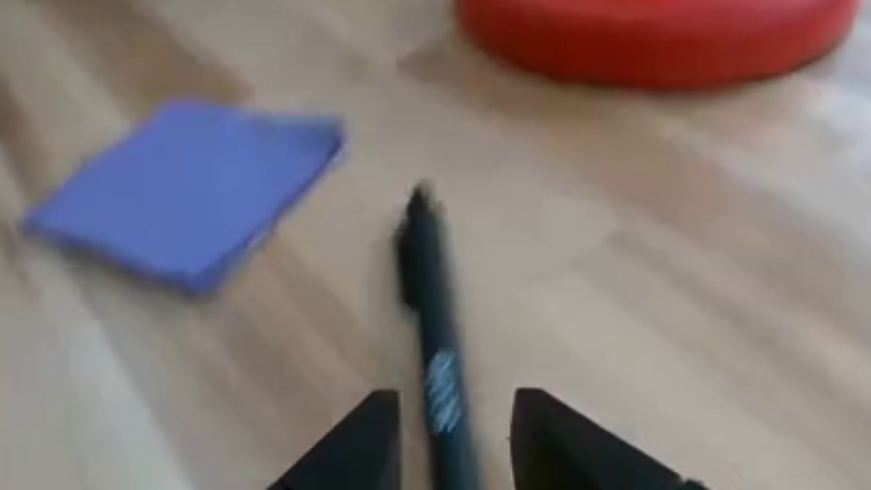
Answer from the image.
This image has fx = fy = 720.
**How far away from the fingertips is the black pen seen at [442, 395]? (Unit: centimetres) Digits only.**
4.6

